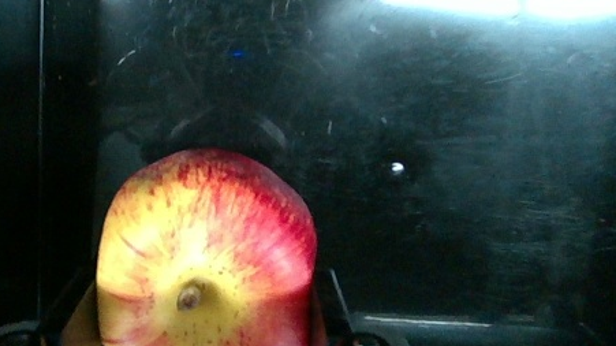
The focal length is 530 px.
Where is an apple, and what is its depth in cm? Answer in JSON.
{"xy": [208, 252], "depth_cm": 14.1}
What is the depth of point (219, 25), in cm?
21.2
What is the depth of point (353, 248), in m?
0.223
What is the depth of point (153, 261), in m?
0.140
